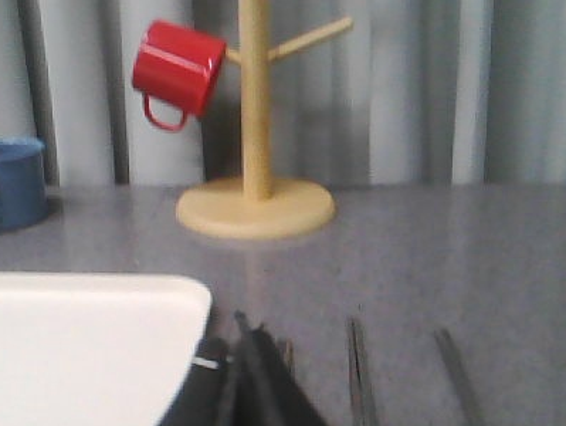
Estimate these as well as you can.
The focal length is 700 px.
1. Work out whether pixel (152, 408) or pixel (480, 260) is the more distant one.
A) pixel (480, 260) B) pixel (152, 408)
A) pixel (480, 260)
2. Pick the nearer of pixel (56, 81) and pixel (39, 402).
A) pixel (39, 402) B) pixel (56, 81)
A) pixel (39, 402)
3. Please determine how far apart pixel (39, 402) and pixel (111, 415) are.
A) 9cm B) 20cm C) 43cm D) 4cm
D) 4cm
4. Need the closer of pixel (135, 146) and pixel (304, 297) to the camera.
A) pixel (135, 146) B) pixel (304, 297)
B) pixel (304, 297)
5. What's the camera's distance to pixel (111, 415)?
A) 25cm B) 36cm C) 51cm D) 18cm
B) 36cm
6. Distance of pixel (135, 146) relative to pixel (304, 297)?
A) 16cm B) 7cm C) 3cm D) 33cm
D) 33cm
